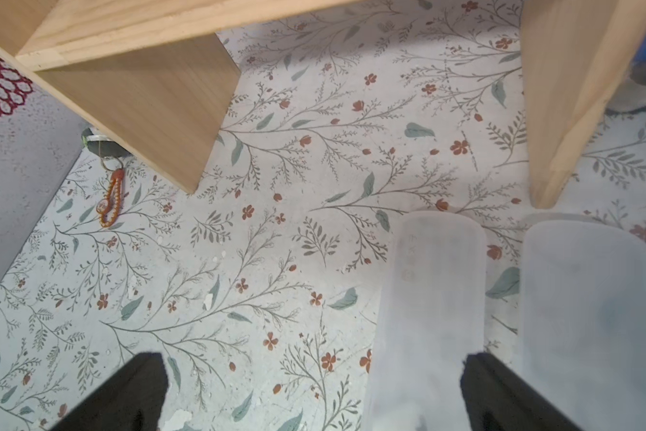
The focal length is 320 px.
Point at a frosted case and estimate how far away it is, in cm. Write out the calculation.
Position in the image: (430, 306)
Endpoints: (373, 347), (482, 349)
Apparent size = sqrt((482 - 373)**2 + (349 - 347)**2) = 109 px
Physical size ~ 8.0 cm
Distance from the camera = focal length * physical size / apparent size = 320 * 8.0 / 109 = 23.5 cm
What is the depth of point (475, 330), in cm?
24.4
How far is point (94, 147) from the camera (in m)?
0.471
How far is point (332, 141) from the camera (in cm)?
37.8
